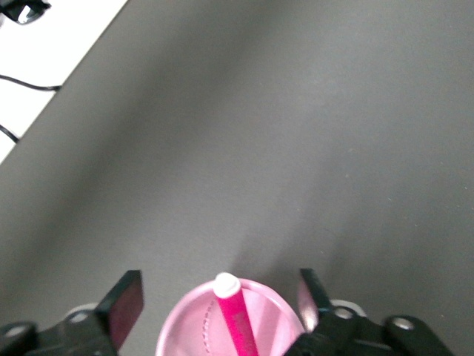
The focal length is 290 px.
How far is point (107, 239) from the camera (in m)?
0.289
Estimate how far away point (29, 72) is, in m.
0.380
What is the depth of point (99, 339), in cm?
8.8
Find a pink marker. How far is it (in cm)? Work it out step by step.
Location: (227, 289)
Edges: (225, 318), (247, 312)
Apparent span = sqrt((247 - 225)^2 + (318 - 312)^2) = 23 px
Real span ≈ 1.3 cm
Depth = focal length * real span / apparent span = 290 * 1.3 / 23 = 16.4 cm
